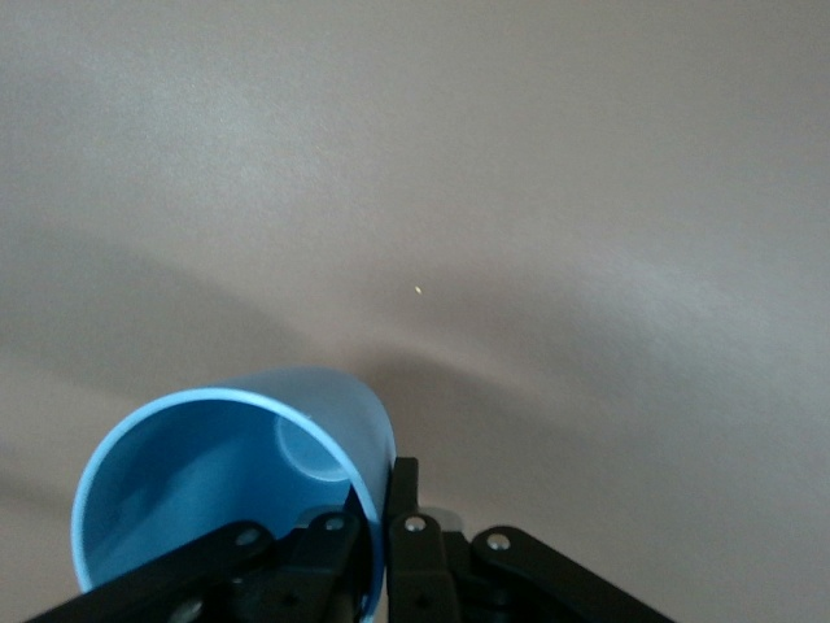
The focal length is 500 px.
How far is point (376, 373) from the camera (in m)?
0.279
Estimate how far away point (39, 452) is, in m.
0.281
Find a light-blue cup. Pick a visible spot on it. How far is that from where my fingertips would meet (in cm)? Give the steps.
Where the fingertips would meet: at (387, 507), depth ≈ 16.4 cm
Light-blue cup: at (266, 448), depth ≈ 21.4 cm
Ahead = object depth − fingertip depth = 21.4 − 16.4 = 5.0 cm
Right of the fingertips ≈ -5.5 cm
Down from the fingertips ≈ -0.6 cm
Distance = √(ahead² + right² + down²) = √(5.0² + (-5.5)² + (-0.6)²) = 7.5 cm
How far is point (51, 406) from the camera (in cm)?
27.7
